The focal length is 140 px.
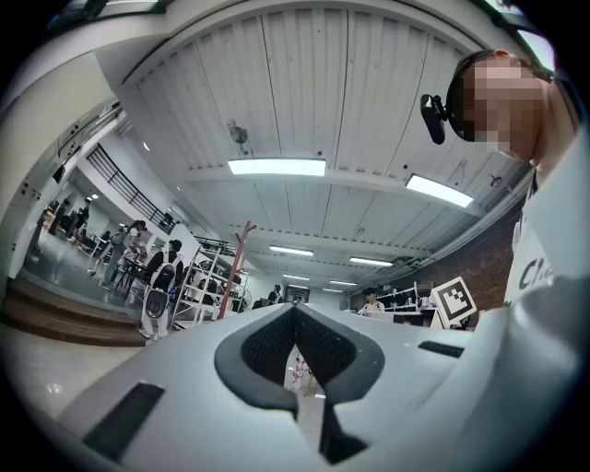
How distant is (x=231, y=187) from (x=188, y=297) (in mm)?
5272

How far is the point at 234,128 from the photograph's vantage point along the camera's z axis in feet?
3.733

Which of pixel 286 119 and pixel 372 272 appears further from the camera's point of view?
pixel 372 272

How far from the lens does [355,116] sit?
1173mm

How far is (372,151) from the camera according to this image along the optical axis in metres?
1.475

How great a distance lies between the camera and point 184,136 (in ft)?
5.172

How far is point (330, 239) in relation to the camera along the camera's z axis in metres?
3.558

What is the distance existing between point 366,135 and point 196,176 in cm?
270.7

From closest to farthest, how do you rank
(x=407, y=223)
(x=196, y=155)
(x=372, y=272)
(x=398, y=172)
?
(x=398, y=172), (x=196, y=155), (x=407, y=223), (x=372, y=272)

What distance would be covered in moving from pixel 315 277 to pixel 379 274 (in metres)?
2.588

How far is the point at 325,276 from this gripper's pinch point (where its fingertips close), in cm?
614.0

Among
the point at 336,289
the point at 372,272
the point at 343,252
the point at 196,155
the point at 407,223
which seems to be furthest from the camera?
the point at 336,289

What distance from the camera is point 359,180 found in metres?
1.727

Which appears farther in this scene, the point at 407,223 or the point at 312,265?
the point at 312,265

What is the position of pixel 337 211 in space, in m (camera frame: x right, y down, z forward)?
(0.834, -0.482, 2.623)

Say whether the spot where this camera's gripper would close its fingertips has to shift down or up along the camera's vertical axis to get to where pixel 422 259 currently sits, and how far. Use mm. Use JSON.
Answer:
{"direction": "down", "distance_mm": 622}

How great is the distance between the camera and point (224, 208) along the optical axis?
10.565 feet

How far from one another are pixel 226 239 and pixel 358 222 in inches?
144.52

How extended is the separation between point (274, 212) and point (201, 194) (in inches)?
68.49

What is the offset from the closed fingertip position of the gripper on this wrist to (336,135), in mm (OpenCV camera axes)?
(494, -1256, 1314)

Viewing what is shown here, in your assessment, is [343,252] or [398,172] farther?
[343,252]

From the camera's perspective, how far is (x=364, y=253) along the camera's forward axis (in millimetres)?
3924

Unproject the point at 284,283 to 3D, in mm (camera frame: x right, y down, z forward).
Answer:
(-456, 2055, 5885)

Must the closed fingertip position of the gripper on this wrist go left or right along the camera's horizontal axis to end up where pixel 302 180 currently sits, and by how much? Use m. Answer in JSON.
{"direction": "right", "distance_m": 0.103}

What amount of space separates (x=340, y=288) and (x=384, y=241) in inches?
130.19

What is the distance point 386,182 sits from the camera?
169.7 centimetres

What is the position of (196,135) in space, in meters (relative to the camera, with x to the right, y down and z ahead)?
(-1.473, -1.513, 1.573)
